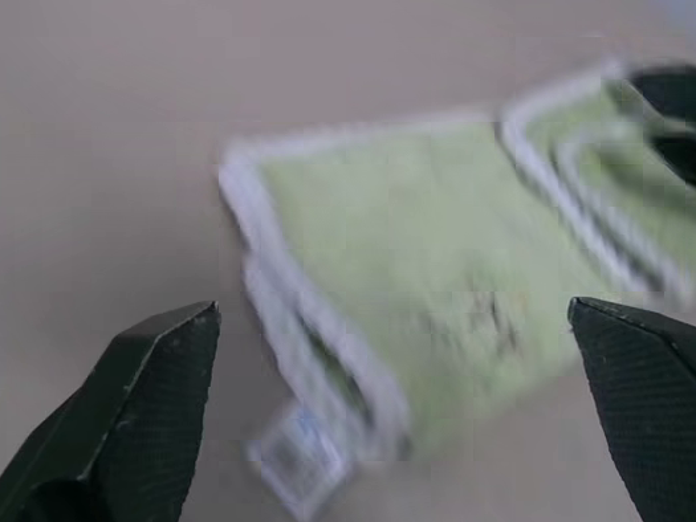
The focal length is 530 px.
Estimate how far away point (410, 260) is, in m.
0.194
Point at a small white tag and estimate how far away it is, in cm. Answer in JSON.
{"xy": [297, 456], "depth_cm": 14.9}
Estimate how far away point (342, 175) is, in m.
0.208
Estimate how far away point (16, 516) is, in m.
0.054
